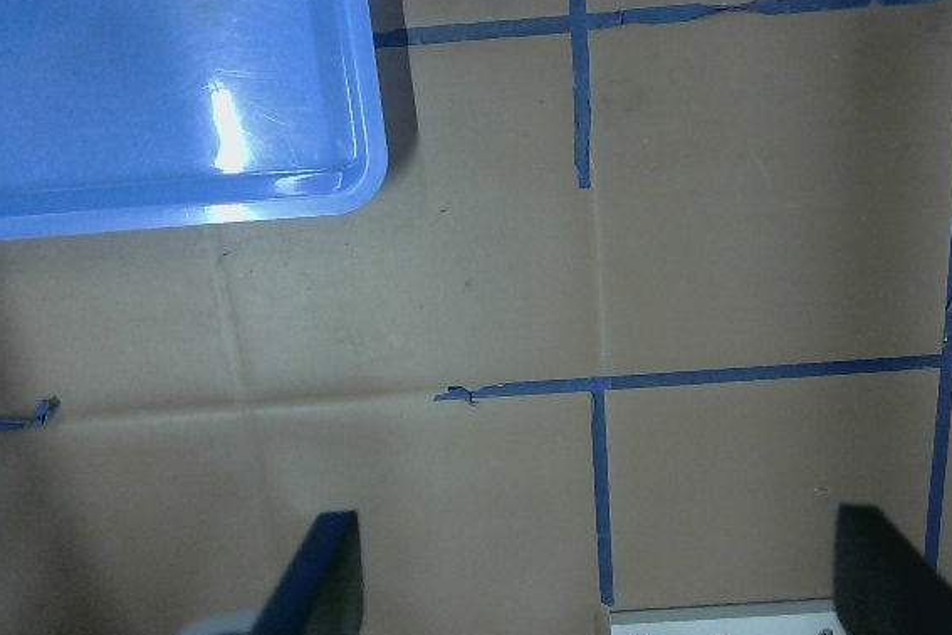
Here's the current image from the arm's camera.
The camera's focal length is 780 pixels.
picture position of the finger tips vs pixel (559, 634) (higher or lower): higher
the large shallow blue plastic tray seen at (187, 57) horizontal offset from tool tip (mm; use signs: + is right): -224
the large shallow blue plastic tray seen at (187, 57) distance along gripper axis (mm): 329
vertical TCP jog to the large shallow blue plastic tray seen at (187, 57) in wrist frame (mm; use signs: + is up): +135
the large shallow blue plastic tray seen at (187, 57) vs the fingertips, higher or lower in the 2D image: higher
